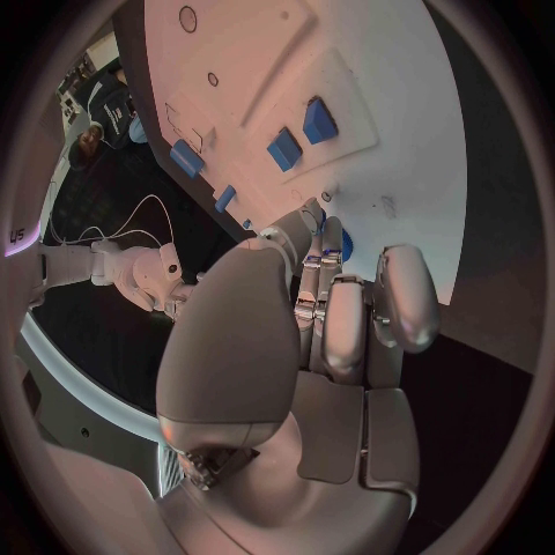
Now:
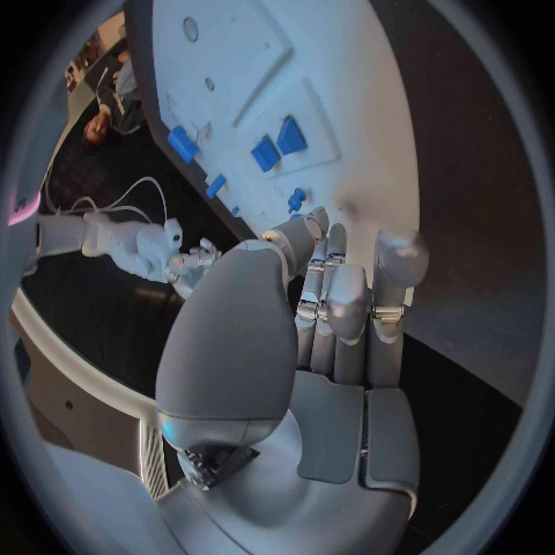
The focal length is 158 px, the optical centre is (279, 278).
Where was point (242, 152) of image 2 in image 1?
[254, 153]
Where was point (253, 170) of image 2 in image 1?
[269, 172]
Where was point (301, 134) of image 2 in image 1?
[331, 117]
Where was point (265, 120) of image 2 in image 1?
[283, 109]
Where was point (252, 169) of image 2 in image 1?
[267, 171]
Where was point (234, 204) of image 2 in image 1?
[245, 216]
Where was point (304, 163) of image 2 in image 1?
[332, 155]
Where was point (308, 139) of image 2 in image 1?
[338, 123]
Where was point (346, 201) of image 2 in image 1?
[381, 196]
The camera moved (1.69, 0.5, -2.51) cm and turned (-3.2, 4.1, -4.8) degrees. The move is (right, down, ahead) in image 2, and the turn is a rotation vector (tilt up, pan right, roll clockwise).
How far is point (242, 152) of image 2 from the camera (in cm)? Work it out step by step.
Same point in image 1: (254, 153)
Lens distortion: too large to triangulate
Depth ≈ 17.7 cm
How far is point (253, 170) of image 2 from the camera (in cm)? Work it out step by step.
Same point in image 1: (269, 172)
Lens distortion: too large to triangulate
Depth ≈ 19.7 cm
